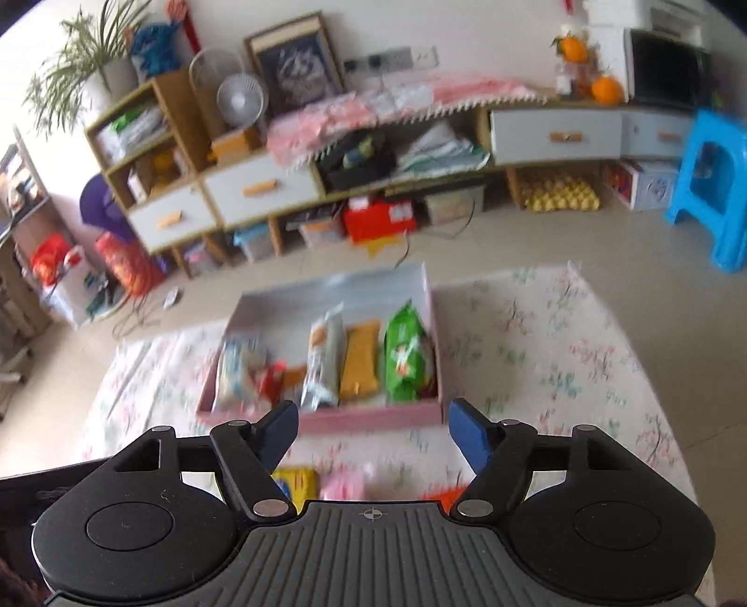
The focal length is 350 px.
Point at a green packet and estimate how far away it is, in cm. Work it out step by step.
Pixel: (408, 353)
Opposite edges: (384, 351), (432, 350)
Span in pixels = sqrt((432 - 384)^2 + (351 - 350)^2) = 48 px
Physical span ≈ 4.3 cm
Depth = focal length * physical span / span in pixels = 350 * 4.3 / 48 = 31.4 cm
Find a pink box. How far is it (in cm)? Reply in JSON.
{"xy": [281, 314], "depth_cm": 44.8}
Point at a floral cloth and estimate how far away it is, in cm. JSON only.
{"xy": [530, 344], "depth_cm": 33.3}
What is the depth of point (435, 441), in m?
0.29
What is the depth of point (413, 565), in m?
0.04
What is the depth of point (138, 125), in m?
0.78
